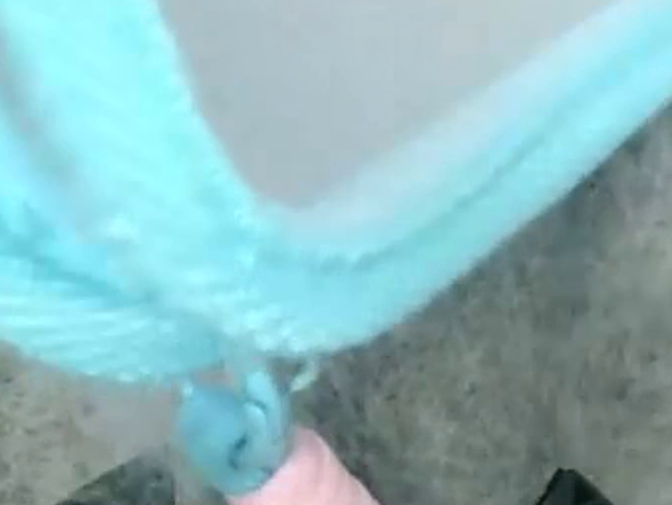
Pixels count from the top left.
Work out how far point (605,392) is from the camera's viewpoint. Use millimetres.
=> 168 mm
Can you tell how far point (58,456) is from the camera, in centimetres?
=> 13.9 cm
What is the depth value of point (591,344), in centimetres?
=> 16.9 cm
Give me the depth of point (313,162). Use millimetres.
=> 157 mm
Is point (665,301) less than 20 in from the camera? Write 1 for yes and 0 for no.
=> 1
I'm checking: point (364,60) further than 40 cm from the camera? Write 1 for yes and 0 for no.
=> 0
